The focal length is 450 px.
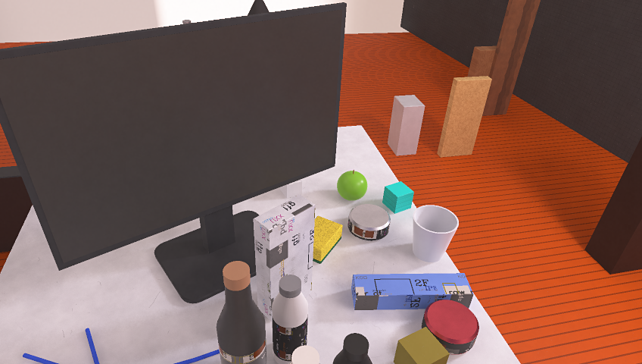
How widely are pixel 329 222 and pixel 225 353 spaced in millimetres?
388

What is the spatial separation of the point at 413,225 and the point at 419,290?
5.32 inches

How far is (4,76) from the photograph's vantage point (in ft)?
1.649

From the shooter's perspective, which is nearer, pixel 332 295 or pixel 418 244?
pixel 332 295

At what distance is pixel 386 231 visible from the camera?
2.967ft

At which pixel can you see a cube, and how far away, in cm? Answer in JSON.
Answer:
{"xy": [397, 197], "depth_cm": 95.5}

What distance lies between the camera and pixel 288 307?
0.601 metres

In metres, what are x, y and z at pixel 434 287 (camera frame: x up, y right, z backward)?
(-0.178, 0.192, -0.758)

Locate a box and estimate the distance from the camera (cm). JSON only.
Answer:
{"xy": [408, 290], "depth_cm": 75.0}

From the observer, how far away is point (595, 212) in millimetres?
2523

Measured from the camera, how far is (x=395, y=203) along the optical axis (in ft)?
3.169

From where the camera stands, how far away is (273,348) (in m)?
0.663

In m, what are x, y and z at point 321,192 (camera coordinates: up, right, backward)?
(-0.025, 0.001, -1.032)

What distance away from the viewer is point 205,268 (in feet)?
2.647

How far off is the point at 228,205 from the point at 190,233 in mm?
137

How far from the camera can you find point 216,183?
75.7 cm

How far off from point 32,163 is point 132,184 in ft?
0.435

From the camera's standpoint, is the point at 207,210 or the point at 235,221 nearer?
the point at 207,210

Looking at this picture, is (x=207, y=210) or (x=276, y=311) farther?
(x=207, y=210)

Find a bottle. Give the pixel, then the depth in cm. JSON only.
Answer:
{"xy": [288, 319], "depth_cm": 60.4}
